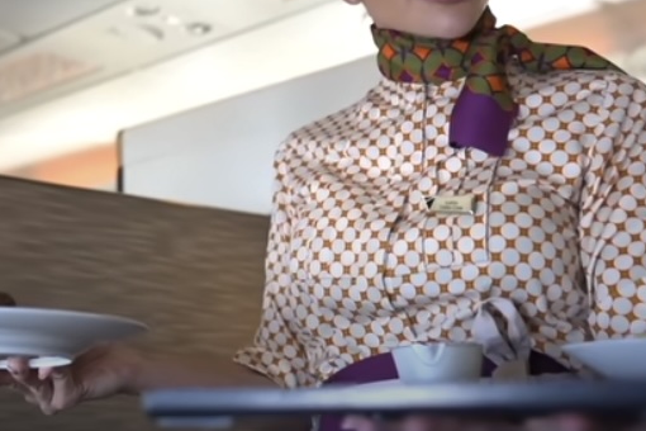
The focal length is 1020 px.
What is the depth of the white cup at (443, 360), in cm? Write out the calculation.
Opposite edges: (394, 364), (483, 360)
Real size ~ 5.4 cm
Size in pixels = sqrt((483 - 394)**2 + (364 - 360)**2) = 89 px
Depth = focal length * real size / size in pixels = 1020 * 5.4 / 89 = 61.9 cm
